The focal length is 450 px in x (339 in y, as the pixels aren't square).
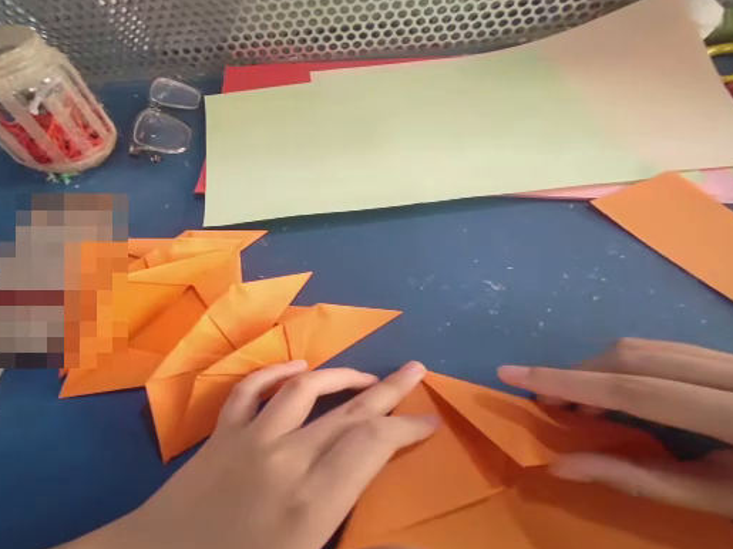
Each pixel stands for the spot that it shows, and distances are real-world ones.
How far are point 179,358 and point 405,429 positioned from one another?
0.364ft

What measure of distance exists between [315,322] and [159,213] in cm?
16.5

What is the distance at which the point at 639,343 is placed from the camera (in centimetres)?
20.7

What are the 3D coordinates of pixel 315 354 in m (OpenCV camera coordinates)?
(-0.027, 0.054, 0.233)

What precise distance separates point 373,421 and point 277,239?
16.1cm

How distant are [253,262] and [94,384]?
0.413 ft

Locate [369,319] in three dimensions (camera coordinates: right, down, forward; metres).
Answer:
(0.000, 0.032, 0.249)

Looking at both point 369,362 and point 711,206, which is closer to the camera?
point 369,362

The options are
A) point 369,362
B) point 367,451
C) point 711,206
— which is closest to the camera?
point 367,451

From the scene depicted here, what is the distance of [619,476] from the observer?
7.45 inches

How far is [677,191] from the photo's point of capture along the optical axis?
0.32 metres

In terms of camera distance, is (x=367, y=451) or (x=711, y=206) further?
(x=711, y=206)

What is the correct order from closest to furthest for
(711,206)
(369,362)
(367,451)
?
(367,451), (369,362), (711,206)

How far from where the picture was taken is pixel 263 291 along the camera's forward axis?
9.56 inches

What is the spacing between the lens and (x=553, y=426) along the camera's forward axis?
0.693 ft

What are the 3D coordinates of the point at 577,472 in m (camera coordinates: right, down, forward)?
(0.077, 0.098, 0.192)

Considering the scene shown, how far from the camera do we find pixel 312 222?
300 mm

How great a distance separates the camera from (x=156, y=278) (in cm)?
24.6

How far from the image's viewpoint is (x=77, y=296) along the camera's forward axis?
236mm

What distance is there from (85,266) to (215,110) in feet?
0.76

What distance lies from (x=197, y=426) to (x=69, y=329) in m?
0.11

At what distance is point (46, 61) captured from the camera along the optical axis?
0.25 metres
